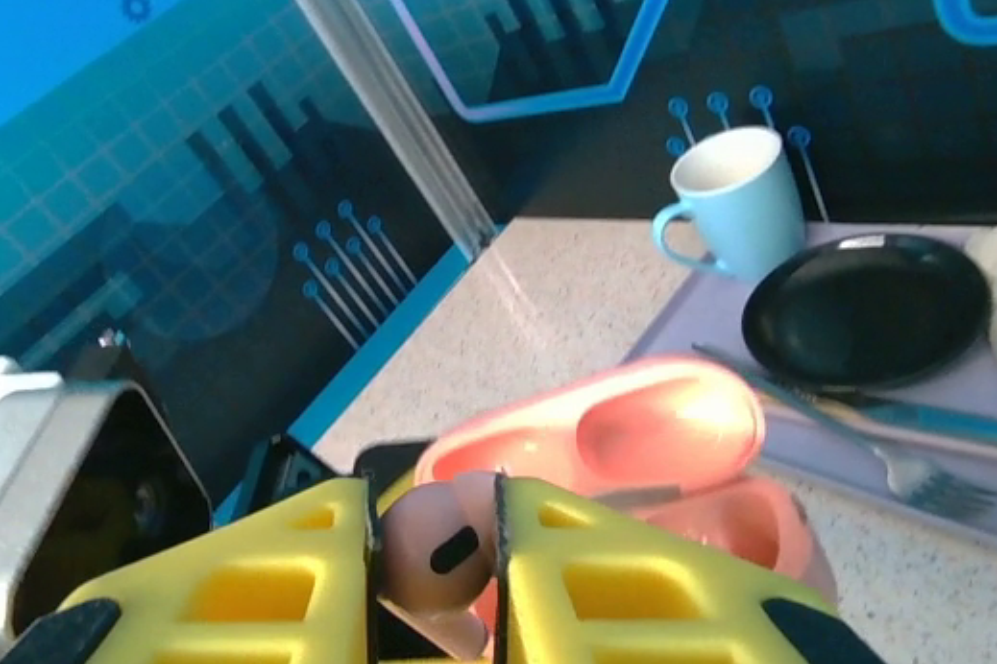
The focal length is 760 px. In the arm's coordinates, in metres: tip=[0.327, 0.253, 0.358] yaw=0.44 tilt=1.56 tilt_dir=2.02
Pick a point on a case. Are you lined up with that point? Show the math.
Case: at (615, 436)
Spot straight below the gripper: (436, 520)
Gap right in the image ≈ 0.019 m
Gap up in the image ≈ 0.030 m
Image right, in the arm's axes = (cos(yaw), sin(yaw)) = (cos(0.44), sin(0.44)) = (0.905, 0.426)
Image up, in the arm's axes = (-sin(yaw), cos(yaw)) = (-0.426, 0.905)
Move = gap right × image right + gap up × image up = 0.019 × (0.905, 0.426) + 0.030 × (-0.426, 0.905) = (0.004, 0.035) m
Goal = tip + move = (0.327, 0.253) + (0.004, 0.035) = (0.331, 0.288) m
Distance to move = √(0.004² + 0.035²) = 0.035 m
Lined up (within 0.02 m)? 0.035 ≥ 0.02, so no
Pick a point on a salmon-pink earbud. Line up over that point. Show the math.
Salmon-pink earbud: at (433, 551)
Spot straight below the gripper: (436, 520)
Gap right in the image ≈ 0.000 m
Gap up in the image ≈ -0.005 m
Image right, in the arm's axes = (cos(yaw), sin(yaw)) = (cos(0.44), sin(0.44)) = (0.905, 0.426)
Image up, in the arm's axes = (-sin(yaw), cos(yaw)) = (-0.426, 0.905)
Move = gap right × image right + gap up × image up = 0.000 × (0.905, 0.426) + (-0.005) × (-0.426, 0.905) = (0.002, -0.005) m
Goal = tip + move = (0.327, 0.253) + (0.002, -0.005) = (0.329, 0.248) m
Distance to move = √(0.002² + (-0.005)²) = 0.005 m
Lined up before moving (within 0.02 m)? 0.005 < 0.02, so yes
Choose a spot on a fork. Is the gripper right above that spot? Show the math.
Fork: at (917, 478)
Spot straight below the gripper: (436, 520)
Gap right in the image ≈ 0.116 m
Gap up in the image ≈ 0.238 m
Image right, in the arm's axes = (cos(yaw), sin(yaw)) = (cos(0.44), sin(0.44)) = (0.905, 0.426)
Image up, in the arm's axes = (-sin(yaw), cos(yaw)) = (-0.426, 0.905)
Move = gap right × image right + gap up × image up = 0.116 × (0.905, 0.426) + 0.238 × (-0.426, 0.905) = (0.004, 0.265) m
Goal = tip + move = (0.327, 0.253) + (0.004, 0.265) = (0.331, 0.518) m
Distance to move = √(0.004² + 0.265²) = 0.265 m
Lined up (within 0.02 m)? 0.265 ≥ 0.02, so no
